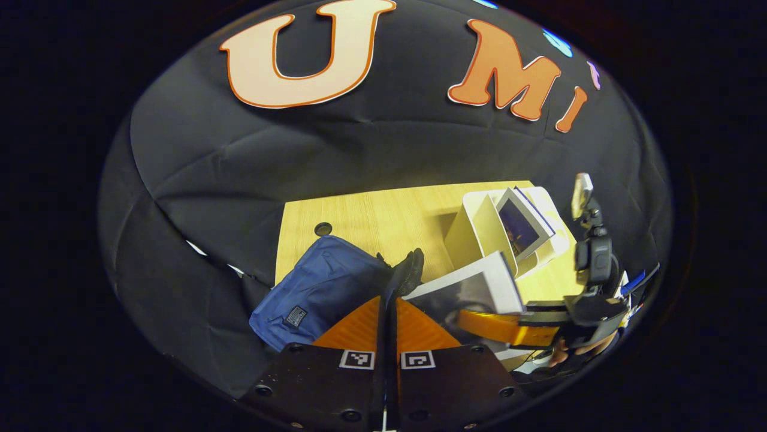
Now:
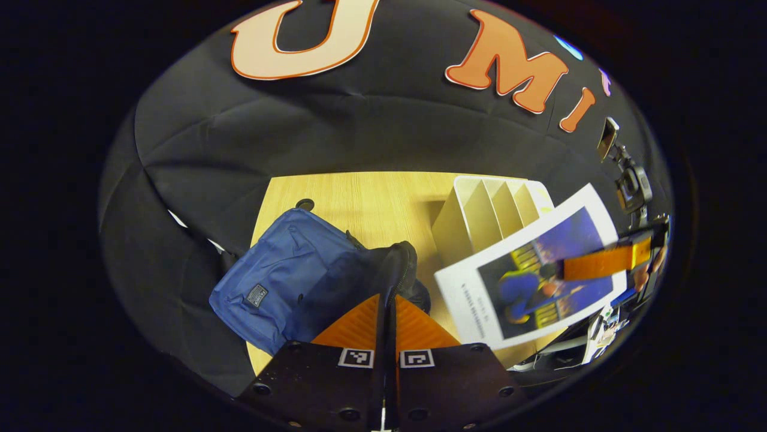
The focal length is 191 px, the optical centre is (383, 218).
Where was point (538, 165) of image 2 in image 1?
[538, 167]
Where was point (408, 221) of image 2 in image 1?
[421, 236]
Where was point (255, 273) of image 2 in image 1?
[293, 297]
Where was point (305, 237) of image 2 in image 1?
[338, 261]
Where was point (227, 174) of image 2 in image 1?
[241, 202]
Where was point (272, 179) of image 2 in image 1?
[286, 204]
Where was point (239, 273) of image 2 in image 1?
[277, 297]
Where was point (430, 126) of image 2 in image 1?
[435, 145]
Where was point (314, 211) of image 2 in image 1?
[336, 234]
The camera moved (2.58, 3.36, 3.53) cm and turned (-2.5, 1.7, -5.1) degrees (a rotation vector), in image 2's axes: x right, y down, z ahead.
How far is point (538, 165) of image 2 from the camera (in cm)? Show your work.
In image 1: (538, 167)
Lens distortion: too large to triangulate
Estimated depth ≈ 60.9 cm
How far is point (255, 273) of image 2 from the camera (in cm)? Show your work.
In image 1: (293, 297)
Lens distortion: too large to triangulate
Estimated depth ≈ 26.4 cm
